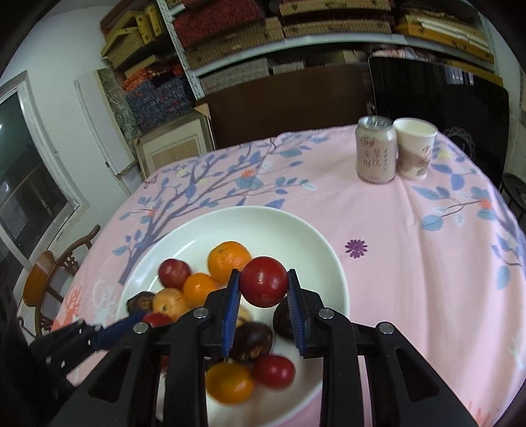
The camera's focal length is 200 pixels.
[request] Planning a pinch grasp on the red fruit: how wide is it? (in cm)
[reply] 2.7 cm
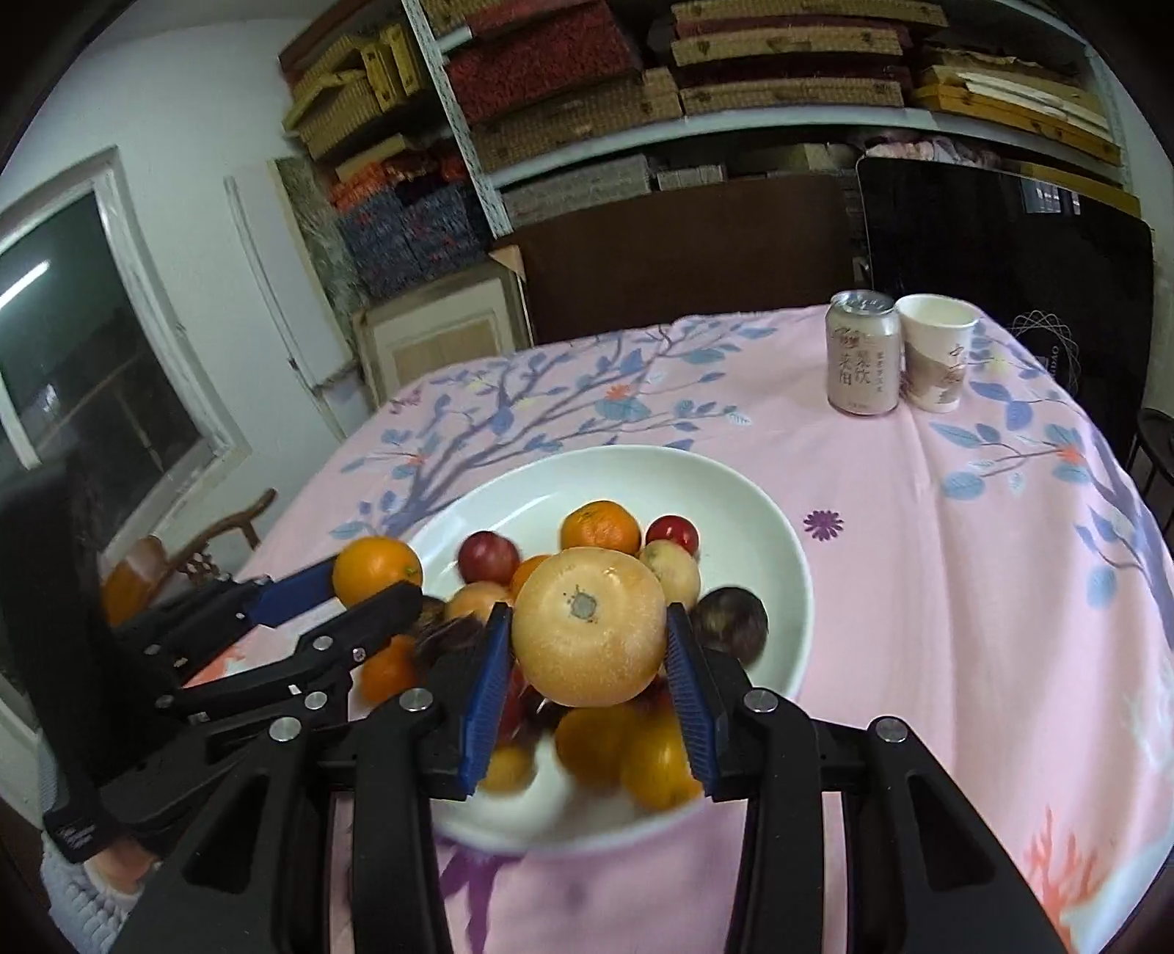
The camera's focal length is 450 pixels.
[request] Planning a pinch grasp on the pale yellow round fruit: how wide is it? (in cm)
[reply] 3.8 cm
